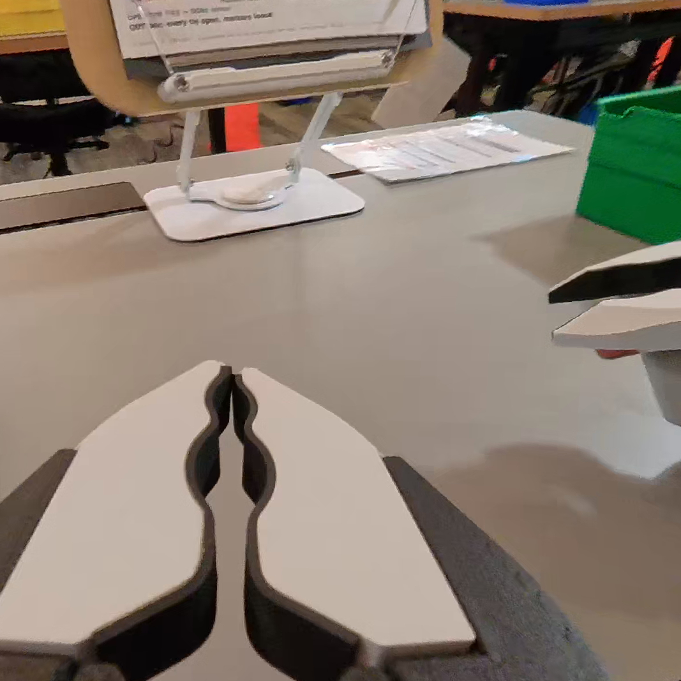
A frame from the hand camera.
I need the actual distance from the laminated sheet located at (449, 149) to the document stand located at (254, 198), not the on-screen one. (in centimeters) 34.0 centimeters
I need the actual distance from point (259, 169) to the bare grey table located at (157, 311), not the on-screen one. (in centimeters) 37.4 centimeters
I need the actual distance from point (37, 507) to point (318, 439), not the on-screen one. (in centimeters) 5.1 centimeters
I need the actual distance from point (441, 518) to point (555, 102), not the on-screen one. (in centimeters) 360.3 centimeters
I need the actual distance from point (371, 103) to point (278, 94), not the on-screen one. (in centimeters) 431.1 centimeters
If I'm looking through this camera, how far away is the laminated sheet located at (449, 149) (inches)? 31.7 inches
